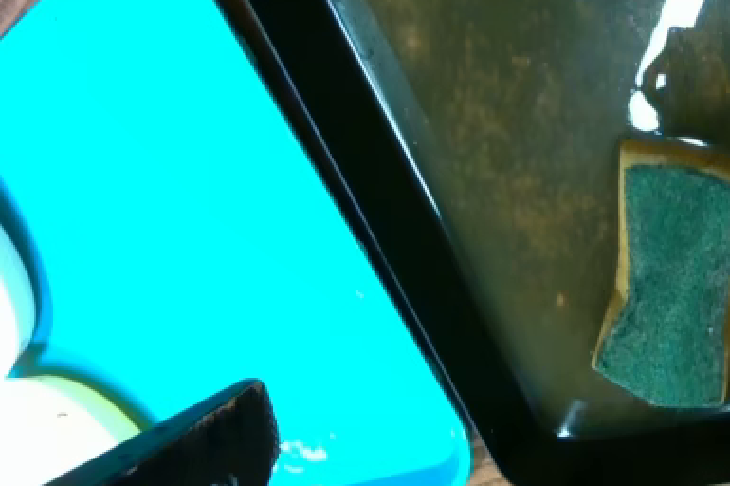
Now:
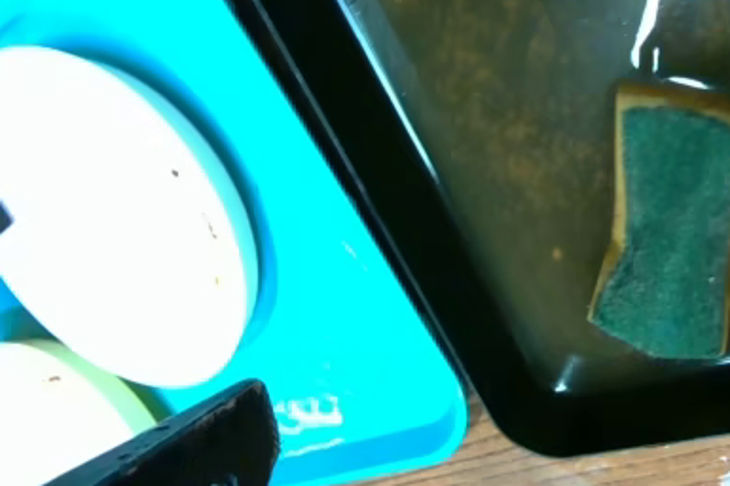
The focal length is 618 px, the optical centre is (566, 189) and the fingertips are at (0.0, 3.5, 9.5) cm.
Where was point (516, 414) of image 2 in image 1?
[518, 458]
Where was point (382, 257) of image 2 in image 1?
[389, 298]
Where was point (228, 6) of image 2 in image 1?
[249, 59]
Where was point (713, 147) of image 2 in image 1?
[712, 203]
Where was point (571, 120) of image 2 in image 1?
[576, 173]
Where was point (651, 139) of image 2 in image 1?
[653, 195]
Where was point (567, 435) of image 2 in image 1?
[569, 481]
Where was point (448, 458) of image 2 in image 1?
out of view
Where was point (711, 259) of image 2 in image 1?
[710, 310]
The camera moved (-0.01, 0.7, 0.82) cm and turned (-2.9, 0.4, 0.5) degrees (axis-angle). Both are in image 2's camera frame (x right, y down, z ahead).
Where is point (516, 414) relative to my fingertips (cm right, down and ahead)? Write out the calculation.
Same point in image 1: (518, 458)
Lens distortion: small
Corrected for the turn = (518, 458) rotated by (2.9, -0.4, -0.5) degrees = (517, 422)
Shift in y = 422 − 414 = 8 px, too small to triangulate
Depth ≈ 25.6 cm
Right of the camera = (x − centre x) × depth ÷ focal length = (516 − 566) × 25.6 ÷ 618 = -2.1 cm
Down from the camera = (y − centre y) × depth ÷ focal length = (414 − 189) × 25.6 ÷ 618 = 9.3 cm
Offset = (right, down, depth) − fingertips = (-2.1, 9.3, 25.6) − (0.0, 3.5, 9.5) = (-2.1, 5.8, 16.1) cm
Between the fingers? no
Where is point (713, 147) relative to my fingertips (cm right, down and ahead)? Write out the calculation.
Same point in image 1: (712, 203)
Lens distortion: small
Corrected for the turn = (712, 203) rotated by (2.9, -0.4, -0.5) degrees = (707, 170)
Shift in y = 170 − 147 = 23 px
Pixels from centre = 170 − 189 = -19 px
Depth = (focal length × move down − pixels from centre × move ahead) ÷ shift = (618 × 0.7 − (-19) × 0.82) ÷ 23 = (432.6 − (-15.58)) ÷ 23 = 448.18 ÷ 23 = 19.5 cm
Right of the camera = (x − centre x) × depth ÷ focal length = (713 − 566) × 19.5 ÷ 618 = 4.6 cm
Down from the camera = (y − centre y) × depth ÷ focal length = (147 − 189) × 19.5 ÷ 618 = -1.3 cm
Offset = (right, down, depth) − fingertips = (4.6, -1.3, 19.5) − (0.0, 3.5, 9.5) = (4.6, -4.8, 10.0) cm
Between the fingers? no
